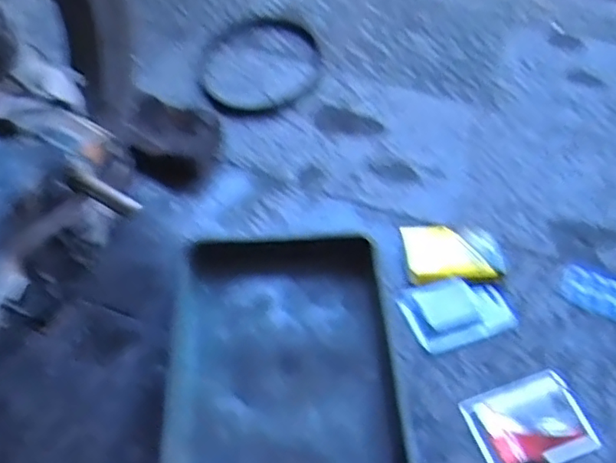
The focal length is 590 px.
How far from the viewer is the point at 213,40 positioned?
1.130m

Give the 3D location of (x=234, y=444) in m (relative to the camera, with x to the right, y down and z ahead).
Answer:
(-0.083, 0.240, 0.671)

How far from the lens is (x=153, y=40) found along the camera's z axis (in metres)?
1.105

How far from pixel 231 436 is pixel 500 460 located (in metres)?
0.308

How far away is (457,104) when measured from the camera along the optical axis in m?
1.049

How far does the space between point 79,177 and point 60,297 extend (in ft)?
0.487

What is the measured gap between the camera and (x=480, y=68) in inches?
43.58

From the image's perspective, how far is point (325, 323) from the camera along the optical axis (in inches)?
30.24

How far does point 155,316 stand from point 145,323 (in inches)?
0.60

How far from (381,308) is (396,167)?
0.260 meters

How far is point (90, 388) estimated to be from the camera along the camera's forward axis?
2.351ft

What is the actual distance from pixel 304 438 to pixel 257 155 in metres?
0.460

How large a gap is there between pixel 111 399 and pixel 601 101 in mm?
920

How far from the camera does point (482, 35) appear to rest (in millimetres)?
1147

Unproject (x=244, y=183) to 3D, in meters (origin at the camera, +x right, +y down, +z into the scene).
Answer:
(-0.099, -0.074, 0.920)

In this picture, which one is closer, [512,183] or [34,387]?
[34,387]

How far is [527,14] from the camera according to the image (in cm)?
118.8

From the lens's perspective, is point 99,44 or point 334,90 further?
point 334,90

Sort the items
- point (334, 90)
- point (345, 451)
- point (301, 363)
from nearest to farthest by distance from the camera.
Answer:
point (345, 451)
point (301, 363)
point (334, 90)

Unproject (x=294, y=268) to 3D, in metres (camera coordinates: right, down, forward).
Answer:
(-0.018, 0.050, 0.801)

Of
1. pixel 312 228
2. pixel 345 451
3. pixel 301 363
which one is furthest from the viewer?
pixel 312 228

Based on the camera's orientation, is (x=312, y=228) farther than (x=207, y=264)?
Yes

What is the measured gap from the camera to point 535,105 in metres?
1.049
